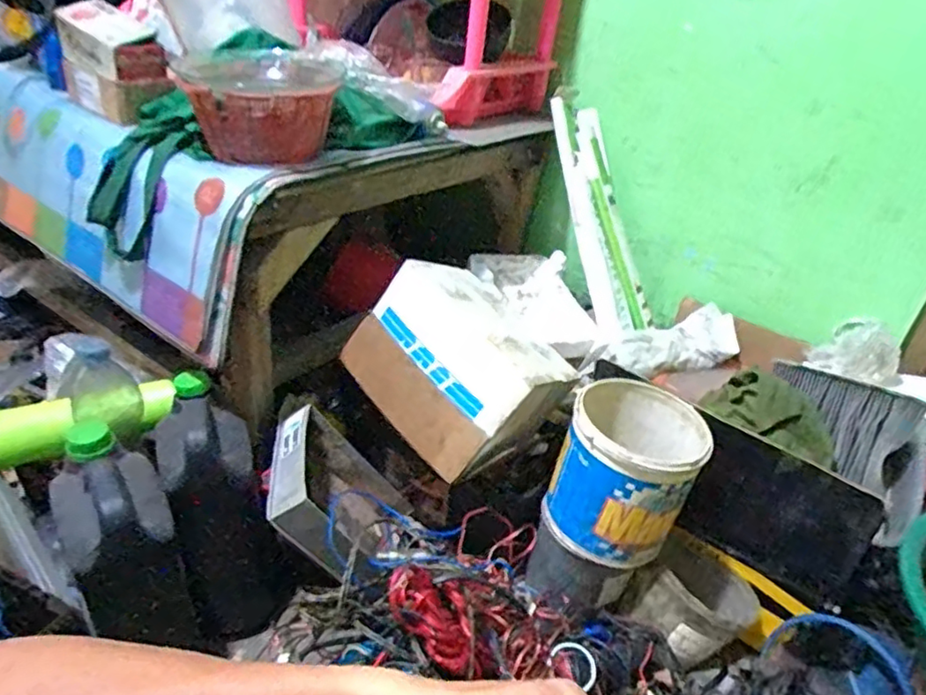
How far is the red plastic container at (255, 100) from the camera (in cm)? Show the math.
Opposite edges: (173, 77), (343, 77)
Physical size ~ 22.3 cm
Size in the image = 343 - 173 = 170 px
Focal length ~ 620 px
Depth = focal length * physical size / size in the image = 620 * 22.3 / 170 = 81.3 cm
